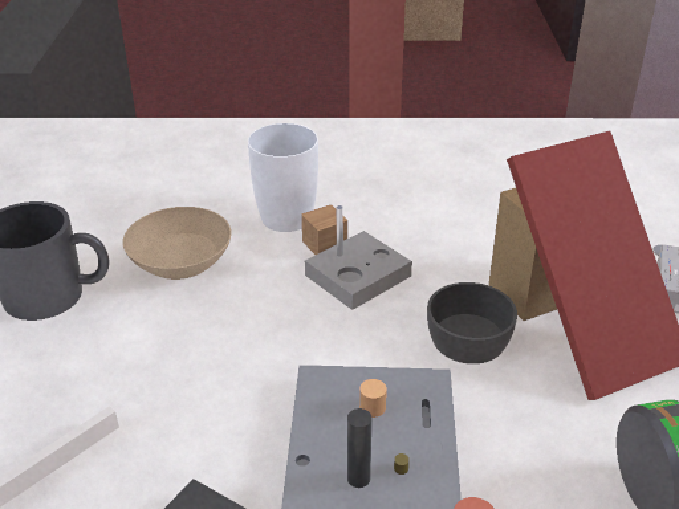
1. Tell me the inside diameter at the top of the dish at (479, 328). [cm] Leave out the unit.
7.4
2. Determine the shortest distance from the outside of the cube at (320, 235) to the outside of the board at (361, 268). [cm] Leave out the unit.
0.6
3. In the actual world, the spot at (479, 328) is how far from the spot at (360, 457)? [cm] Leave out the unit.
22.8
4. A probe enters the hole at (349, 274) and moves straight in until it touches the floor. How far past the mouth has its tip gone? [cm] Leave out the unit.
0.6
